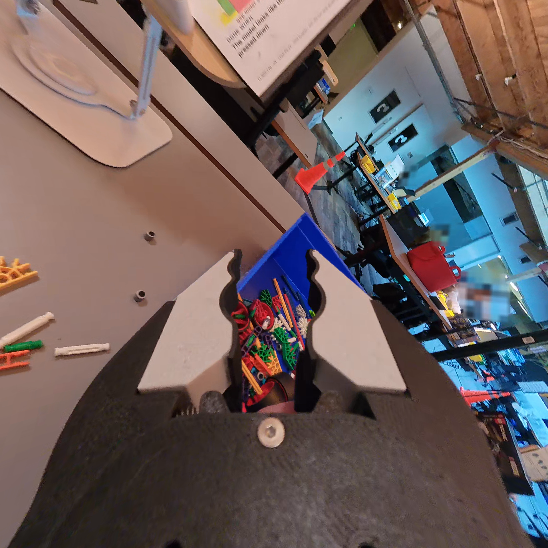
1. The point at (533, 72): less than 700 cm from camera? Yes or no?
yes
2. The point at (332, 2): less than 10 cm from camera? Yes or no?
no
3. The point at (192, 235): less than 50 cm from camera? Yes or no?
yes
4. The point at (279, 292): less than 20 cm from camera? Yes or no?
no
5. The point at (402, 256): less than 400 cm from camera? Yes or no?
yes
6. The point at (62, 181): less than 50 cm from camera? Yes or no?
yes
